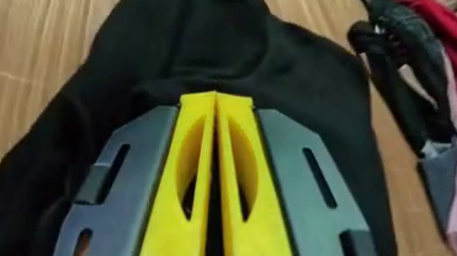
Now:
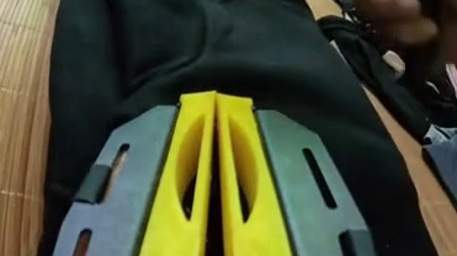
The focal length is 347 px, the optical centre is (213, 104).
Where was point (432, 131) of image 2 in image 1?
[428, 146]
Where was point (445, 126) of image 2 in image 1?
[437, 142]
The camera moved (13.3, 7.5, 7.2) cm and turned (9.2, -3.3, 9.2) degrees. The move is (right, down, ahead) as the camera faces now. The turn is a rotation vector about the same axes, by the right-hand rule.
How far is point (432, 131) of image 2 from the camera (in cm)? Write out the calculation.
In image 1: (428, 146)
Lens distortion: too large to triangulate
Depth by eye ~ 62.7 cm
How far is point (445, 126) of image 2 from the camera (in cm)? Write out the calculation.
In image 1: (437, 142)
Lens distortion: too large to triangulate
Depth by eye ~ 70.9 cm
